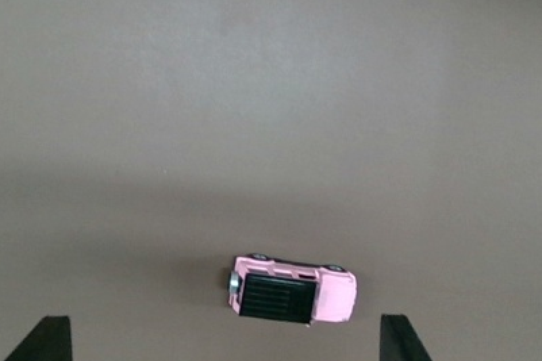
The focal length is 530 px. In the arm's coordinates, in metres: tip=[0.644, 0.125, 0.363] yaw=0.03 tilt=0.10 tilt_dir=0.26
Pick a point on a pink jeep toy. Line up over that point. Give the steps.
Pink jeep toy: at (272, 290)
Spot straight below the gripper: (215, 166)
Gap right in the picture: about 0.050 m
Gap up in the picture: about -0.115 m
Picture right, in the arm's axes = (cos(yaw), sin(yaw)) = (cos(0.03), sin(0.03)) = (1.000, 0.030)
Picture up, in the arm's axes = (-sin(yaw), cos(yaw)) = (-0.030, 1.000)
Move = gap right * picture right + gap up * picture up = 0.050 * (1.000, 0.030) + (-0.115) * (-0.030, 1.000) = (0.053, -0.114) m
Target = tip + move = (0.644, 0.125) + (0.053, -0.114) = (0.697, 0.011) m
Length of the move = sqrt(0.053^2 + (-0.114)^2) = 0.126 m
Lined up to begin with (within 0.02 m)? 0.126 >= 0.02, so no
